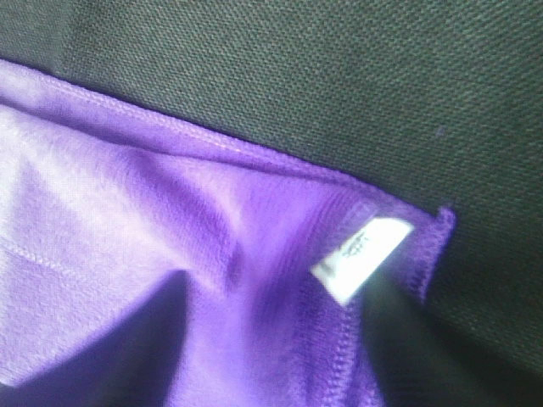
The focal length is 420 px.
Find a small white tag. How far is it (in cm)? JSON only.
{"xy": [331, 270], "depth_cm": 12.3}
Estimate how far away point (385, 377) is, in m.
0.103
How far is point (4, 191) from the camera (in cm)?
17.5
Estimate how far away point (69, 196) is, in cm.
16.3
